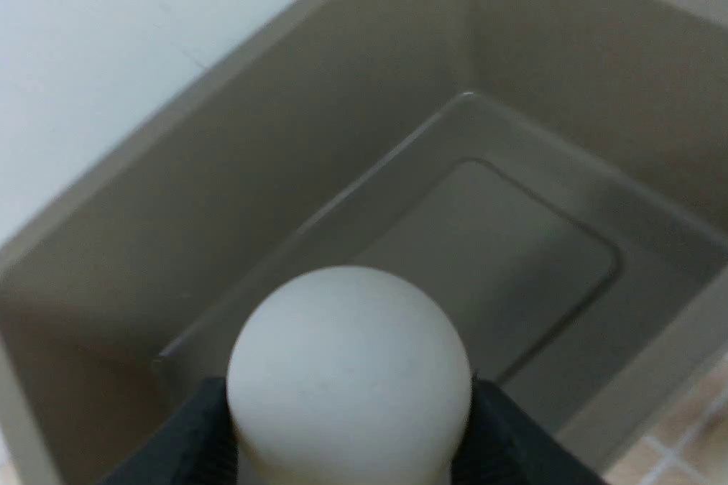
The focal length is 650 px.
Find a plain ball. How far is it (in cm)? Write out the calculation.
Position in the image: (348, 378)
Opposite edges: (228, 390), (470, 390)
Span in the image = 470 - 228 = 242 px
Physical span: about 3.9 cm
Depth = focal length * physical span / span in the image = 650 * 3.9 / 242 = 10.5 cm
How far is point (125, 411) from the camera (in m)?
0.277
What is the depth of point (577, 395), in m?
0.270
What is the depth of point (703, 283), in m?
0.281
